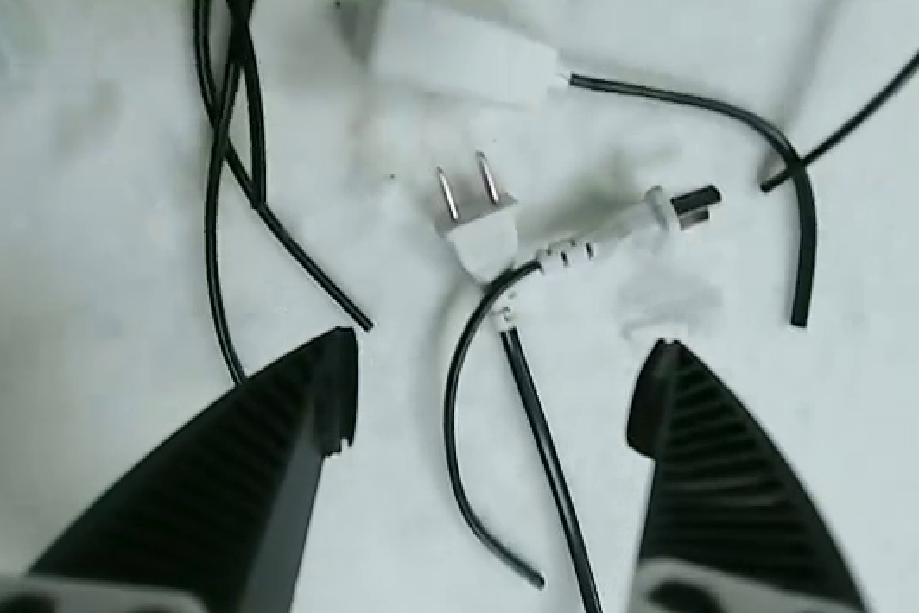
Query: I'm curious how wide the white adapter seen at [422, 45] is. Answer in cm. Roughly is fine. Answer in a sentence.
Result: The estimated width of the white adapter seen at [422, 45] is 2cm.
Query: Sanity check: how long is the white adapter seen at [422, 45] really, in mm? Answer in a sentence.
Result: From one end to the other, the white adapter seen at [422, 45] is roughly 60mm.
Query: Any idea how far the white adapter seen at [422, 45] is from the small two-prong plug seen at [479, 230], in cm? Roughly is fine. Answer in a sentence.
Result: The straight-line distance between the white adapter seen at [422, 45] and the small two-prong plug seen at [479, 230] is 6cm.
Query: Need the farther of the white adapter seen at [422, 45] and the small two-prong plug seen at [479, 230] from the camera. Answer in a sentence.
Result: Of the white adapter seen at [422, 45] and the small two-prong plug seen at [479, 230], the one sitting further away is the small two-prong plug.
